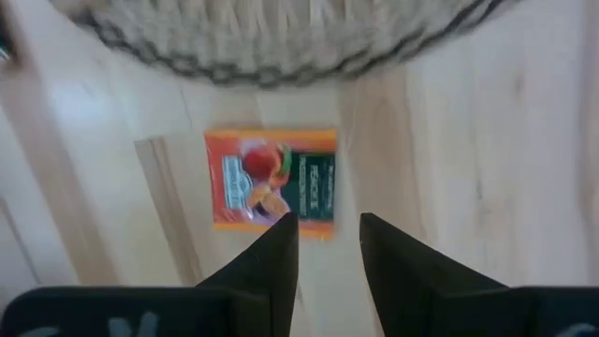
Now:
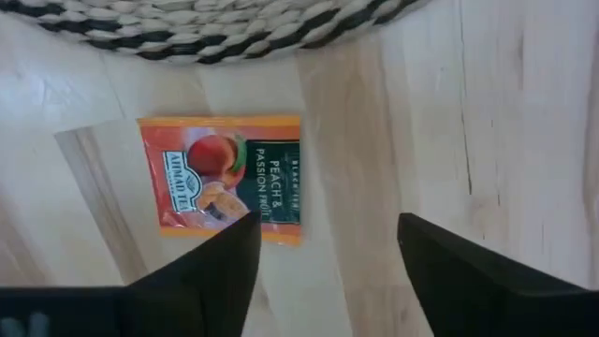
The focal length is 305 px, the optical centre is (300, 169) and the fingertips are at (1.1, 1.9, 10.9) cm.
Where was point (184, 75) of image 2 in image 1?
[244, 96]
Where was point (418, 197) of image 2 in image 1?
[435, 201]
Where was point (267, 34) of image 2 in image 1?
[313, 65]
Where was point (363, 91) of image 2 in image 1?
[389, 111]
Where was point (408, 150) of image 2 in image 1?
[426, 160]
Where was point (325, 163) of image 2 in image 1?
[356, 169]
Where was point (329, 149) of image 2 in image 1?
[360, 158]
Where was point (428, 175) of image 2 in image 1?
[444, 182]
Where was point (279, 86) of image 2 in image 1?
[320, 106]
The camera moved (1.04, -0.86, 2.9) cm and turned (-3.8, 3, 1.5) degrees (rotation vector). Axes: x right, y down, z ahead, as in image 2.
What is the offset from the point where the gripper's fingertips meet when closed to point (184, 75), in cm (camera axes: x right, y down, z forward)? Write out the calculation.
Same point in image 1: (244, 96)
Lens distortion: small
Corrected for the turn = (244, 96) rotated by (3.8, -3, -1.5) degrees = (224, 75)
Shift in x = 224 - 184 = 40 px
Pixels from centre = 224 - 300 = -76 px
Depth = (focal length * move right - pixels from centre * move ahead) / shift = (305 * 1.04 - (-76) * 2.9) / 40 = (317.2 - (-220.4)) / 40 = 537.6 / 40 = 13.4 cm
Right of the camera = (x - centre x) * depth / focal length = (184 - 300) * 13.4 / 305 = -5.1 cm
Down from the camera = (y - centre y) * depth / focal length = (75 - 169) * 13.4 / 305 = -4.1 cm
Offset = (right, down, depth) - fingertips = (-5.1, -4.1, 13.4) - (1.1, 1.9, 10.9) = (-6.2, -6.0, 2.5) cm
Between the fingers? no
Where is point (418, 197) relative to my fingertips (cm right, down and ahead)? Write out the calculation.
Same point in image 1: (435, 201)
Lens distortion: small
Corrected for the turn = (435, 201) rotated by (3.8, -3, -1.5) degrees = (416, 177)
Shift in y = 177 - 197 = -20 px
Pixels from centre = 177 - 169 = 8 px
Depth = (focal length * move down - pixels from centre * move ahead) / shift = (305 * (-0.86) - 8 * 2.9) / (-20) = (-262.3 - 23.2) / (-20) = -285.5 / (-20) = 14.3 cm
Right of the camera = (x - centre x) * depth / focal length = (418 - 300) * 14.3 / 305 = 5.5 cm
Down from the camera = (y - centre y) * depth / focal length = (197 - 169) * 14.3 / 305 = 1.3 cm
Offset = (right, down, depth) - fingertips = (5.5, 1.3, 14.3) - (1.1, 1.9, 10.9) = (4.4, -0.6, 3.4) cm
Between the fingers? no
